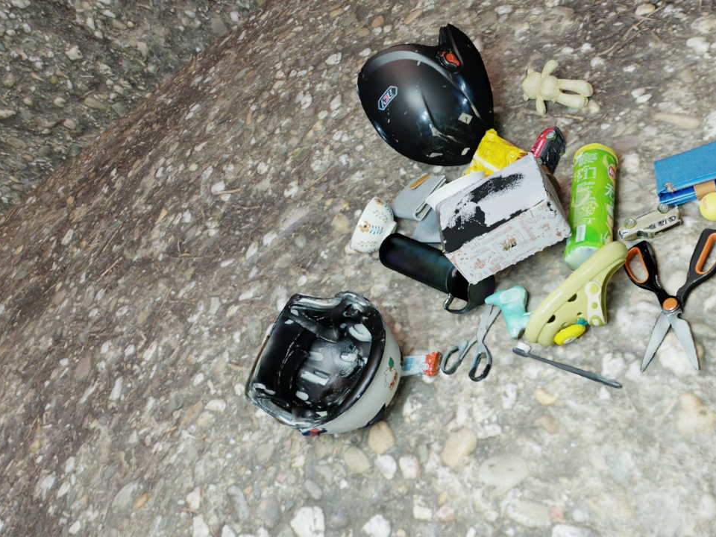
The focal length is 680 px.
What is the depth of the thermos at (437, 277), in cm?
116.9
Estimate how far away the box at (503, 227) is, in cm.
107.1
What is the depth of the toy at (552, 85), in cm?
130.8
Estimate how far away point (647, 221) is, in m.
0.983
